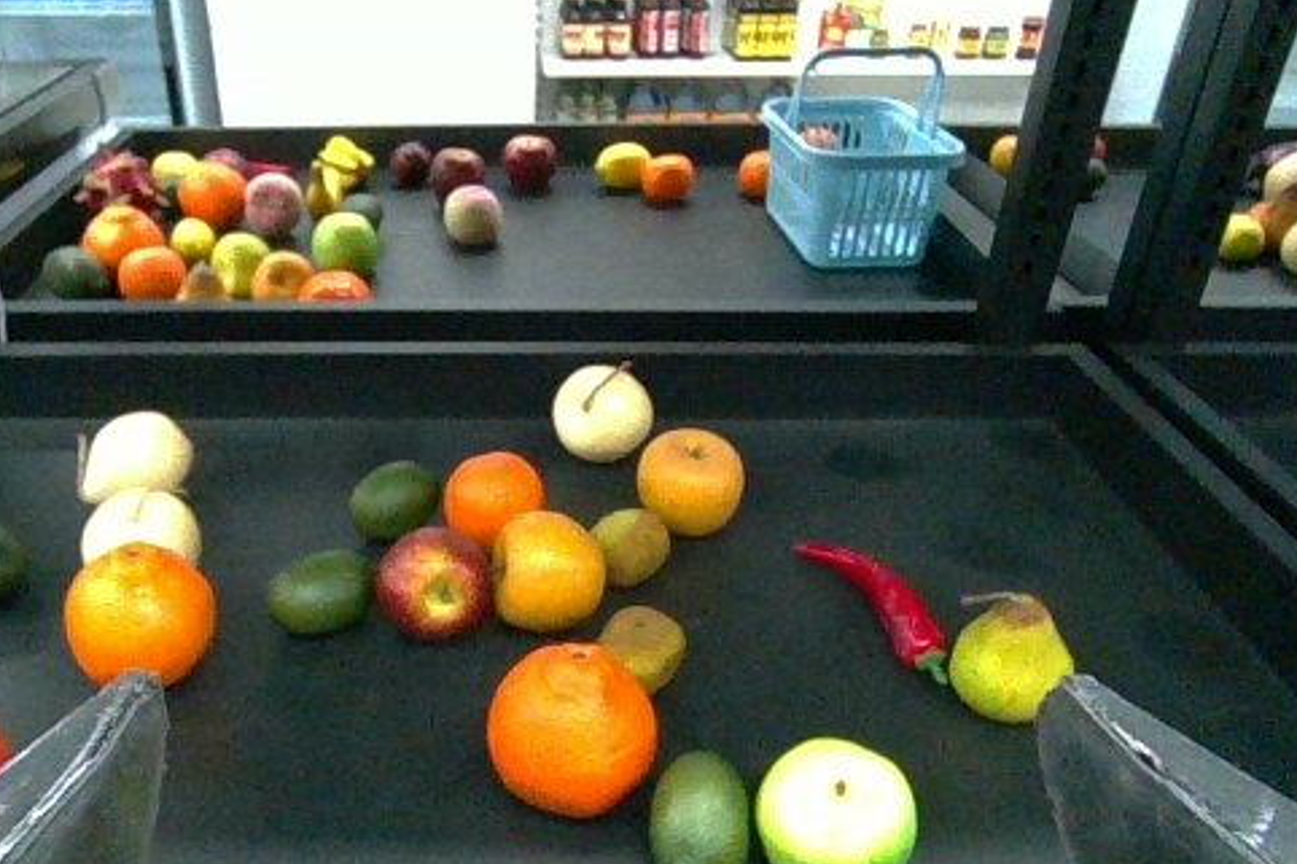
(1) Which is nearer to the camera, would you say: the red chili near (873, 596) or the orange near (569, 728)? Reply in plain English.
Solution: Of the red chili near (873, 596) and the orange near (569, 728), the lower depth value goes to the orange.
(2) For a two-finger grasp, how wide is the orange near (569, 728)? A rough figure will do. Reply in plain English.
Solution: The width across the orange near (569, 728) works out to 10 cm.
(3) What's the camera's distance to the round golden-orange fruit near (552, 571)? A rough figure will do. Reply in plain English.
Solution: Along the camera's viewing axis, the round golden-orange fruit near (552, 571) is 75 cm out.
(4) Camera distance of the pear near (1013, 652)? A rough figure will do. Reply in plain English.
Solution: The distance between the lens and the pear near (1013, 652) is 67 cm.
